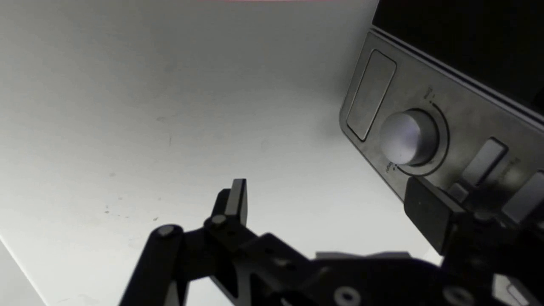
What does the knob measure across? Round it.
The breadth of the knob is about 3 centimetres.
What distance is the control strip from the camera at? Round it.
The scene depth at the control strip is 14 centimetres.
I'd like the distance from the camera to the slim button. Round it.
The picture puts the slim button at a depth of 13 centimetres.
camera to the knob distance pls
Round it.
The knob is at a depth of 16 centimetres.
